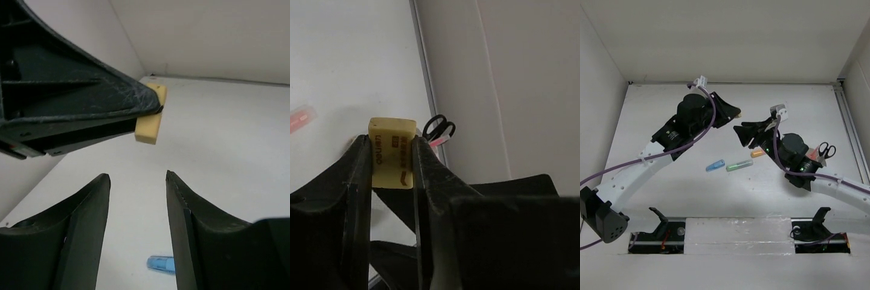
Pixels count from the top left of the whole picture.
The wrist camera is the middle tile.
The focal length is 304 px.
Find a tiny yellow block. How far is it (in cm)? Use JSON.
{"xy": [392, 151], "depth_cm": 13.9}
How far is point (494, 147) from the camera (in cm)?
75.0
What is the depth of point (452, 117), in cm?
80.8
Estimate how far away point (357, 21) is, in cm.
60.2
